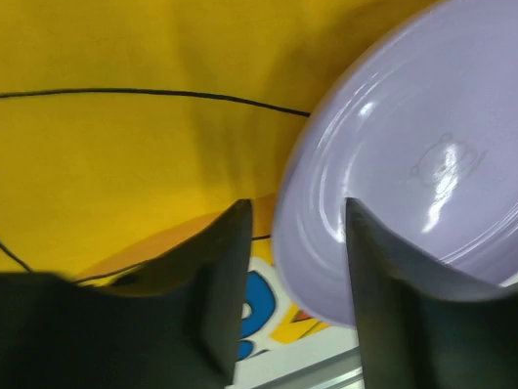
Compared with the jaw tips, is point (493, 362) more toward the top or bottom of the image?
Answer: Bottom.
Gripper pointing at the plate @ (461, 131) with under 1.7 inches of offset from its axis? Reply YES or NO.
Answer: NO.
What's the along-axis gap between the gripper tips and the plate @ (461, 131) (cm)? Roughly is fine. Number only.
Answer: 6
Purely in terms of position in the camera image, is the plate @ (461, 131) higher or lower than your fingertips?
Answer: Higher.
